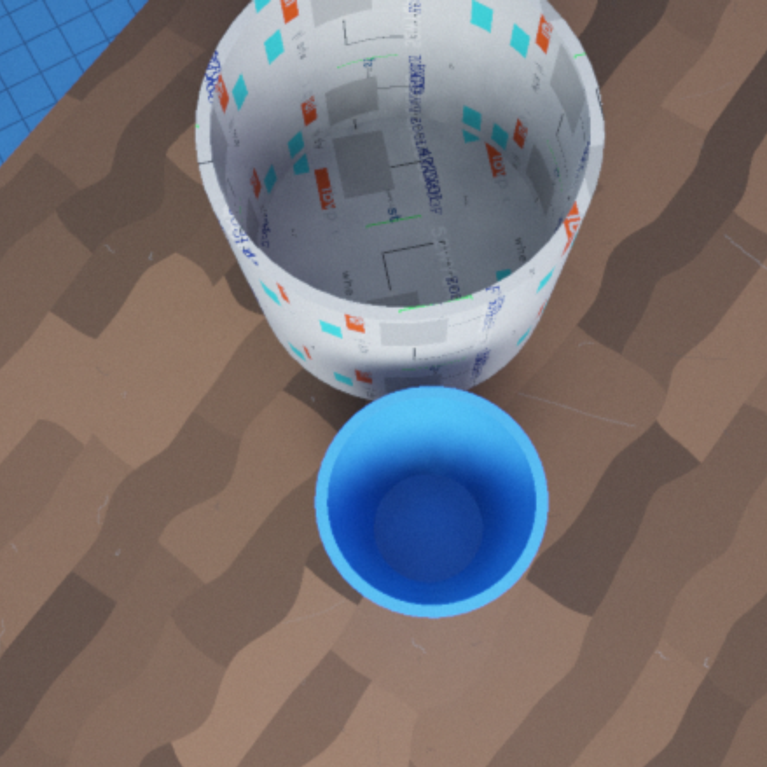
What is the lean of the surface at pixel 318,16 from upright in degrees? 1
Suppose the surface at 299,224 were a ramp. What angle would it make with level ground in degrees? 0
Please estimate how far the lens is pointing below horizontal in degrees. 76
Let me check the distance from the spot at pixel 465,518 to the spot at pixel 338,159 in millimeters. 111
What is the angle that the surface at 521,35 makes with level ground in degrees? 89
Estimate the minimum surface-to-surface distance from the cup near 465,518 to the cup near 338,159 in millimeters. 9
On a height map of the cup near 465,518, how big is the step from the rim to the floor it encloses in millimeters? 56
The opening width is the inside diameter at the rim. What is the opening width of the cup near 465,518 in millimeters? 48
